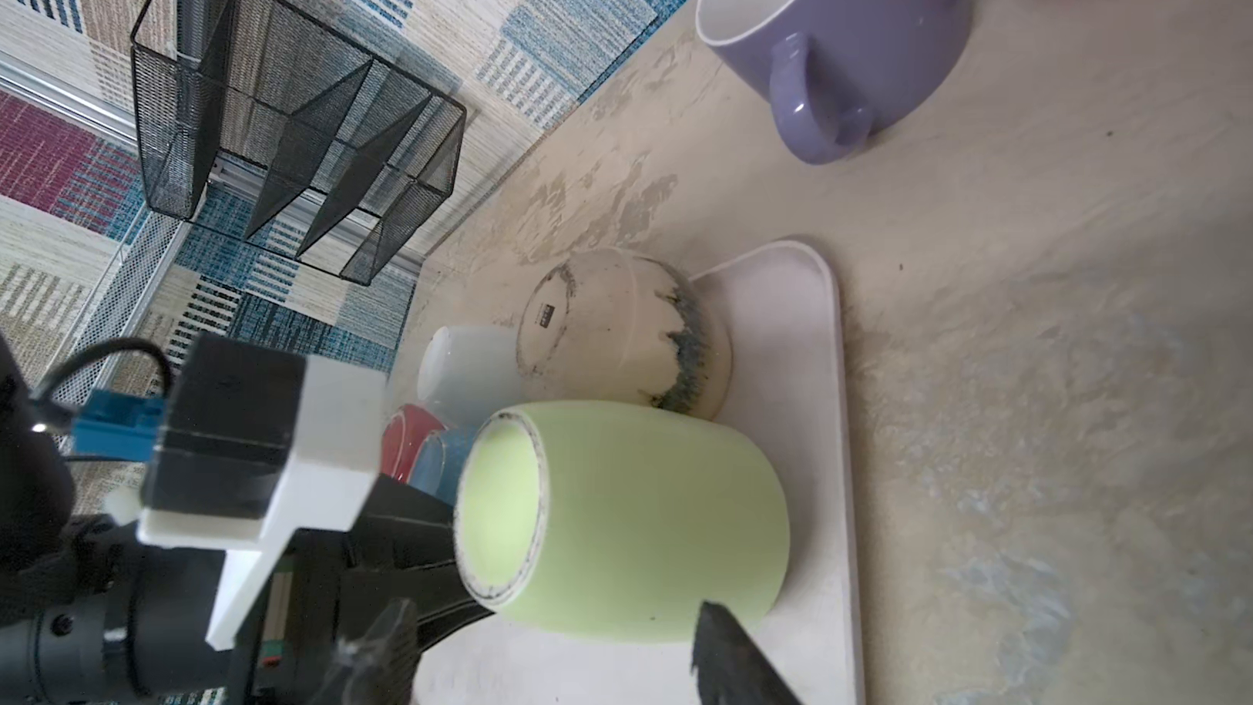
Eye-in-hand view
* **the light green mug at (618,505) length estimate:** 0.124 m
